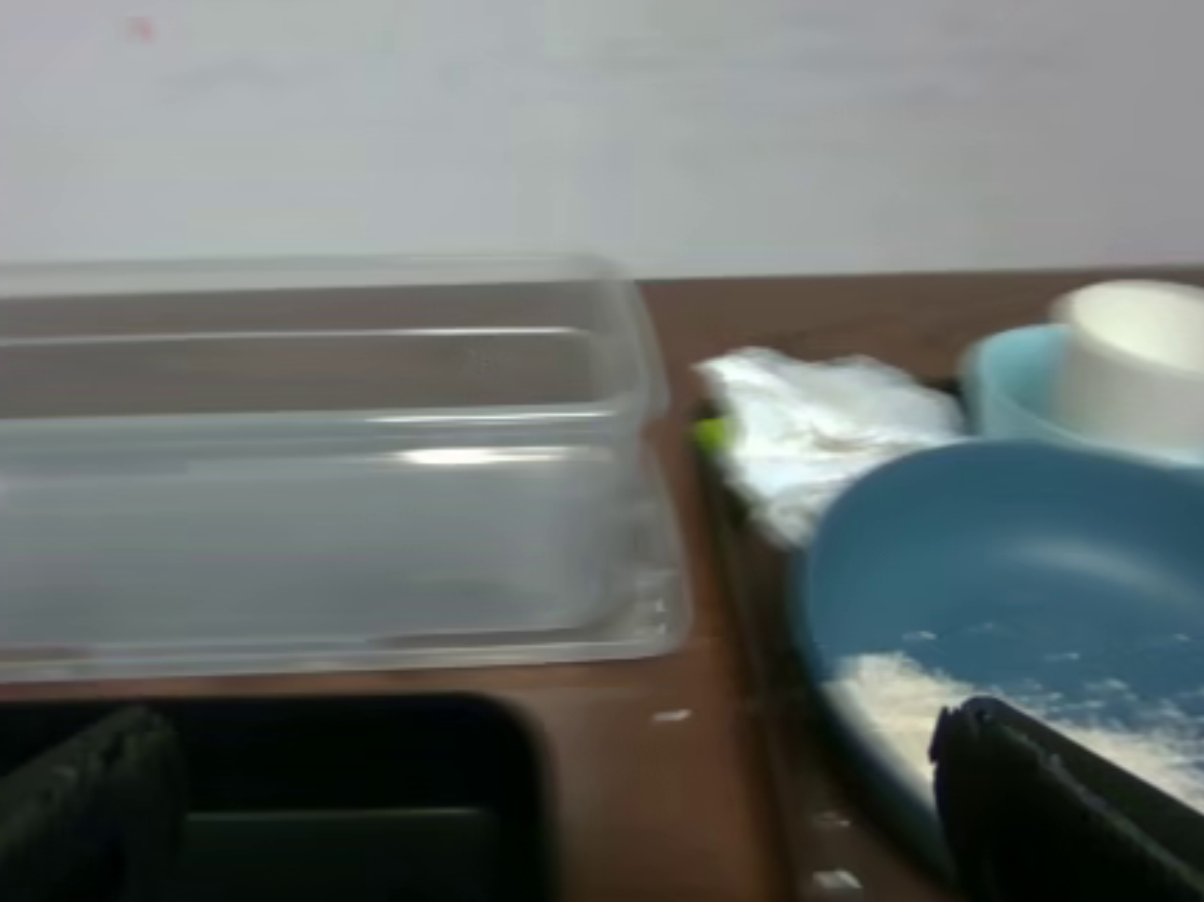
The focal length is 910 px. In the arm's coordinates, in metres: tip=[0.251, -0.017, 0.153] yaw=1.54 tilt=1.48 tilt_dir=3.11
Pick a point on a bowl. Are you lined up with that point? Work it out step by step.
Bowl: at (1012, 358)
Going straight down, the gripper lands: below the image
Error right in the image: about 0.214 m
Error up in the image: about 0.307 m
Image right, in the arm's axes = (cos(yaw), sin(yaw)) = (cos(1.54), sin(1.54)) = (0.031, 1.000)
Image up, in the arm's axes = (-sin(yaw), cos(yaw)) = (-1.000, 0.031)
Move = error right * image right + error up * image up = 0.214 * (0.031, 1.000) + 0.307 * (-1.000, 0.031) = (-0.300, 0.224) m
Goal = tip + move = (0.251, -0.017) + (-0.300, 0.224) = (-0.049, 0.207) m
Length of the move = sqrt((-0.300)^2 + 0.224^2) = 0.374 m
Lined up (within 0.02 m)? 0.374 >= 0.02, so no
